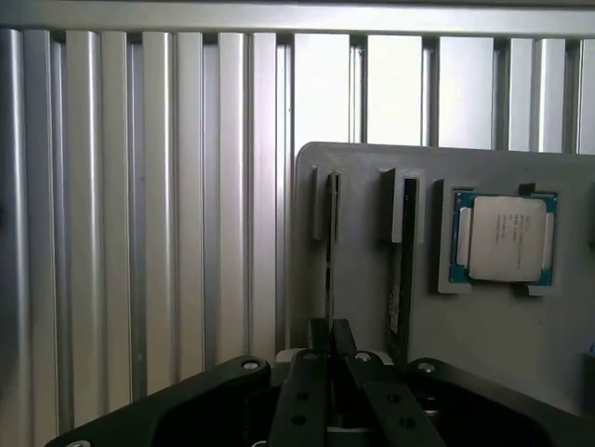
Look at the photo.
**If I'm looking through this camera, how far away is the point at (361, 219)? Reply in plain English.**
Looks like 7.5 inches.

**What depth does the camera see the point at (333, 140) at? Reply in plain English.**
It's 7.8 inches away.

**What's the camera's distance to the point at (125, 302)? Reply in plain English.**
It's 7.7 inches away.

**How far into the scene is the point at (161, 248), counting from the camera? Reply in plain English.**
7.8 inches.

**need distance the point at (443, 234) to the point at (197, 28)
Reply in plain English.**
Somewhere around 6.6 inches.

**distance from camera to the point at (197, 28)? Reply in plain English.**
7.7 inches from the camera.

**How far would I have to move to get from the point at (361, 219) to the point at (105, 249) in a straight line? Reply in plain English.**
Roughly 5.4 inches in a straight line.

**Is the point at (443, 234) out past 4 inches from the camera? True or false?**
true

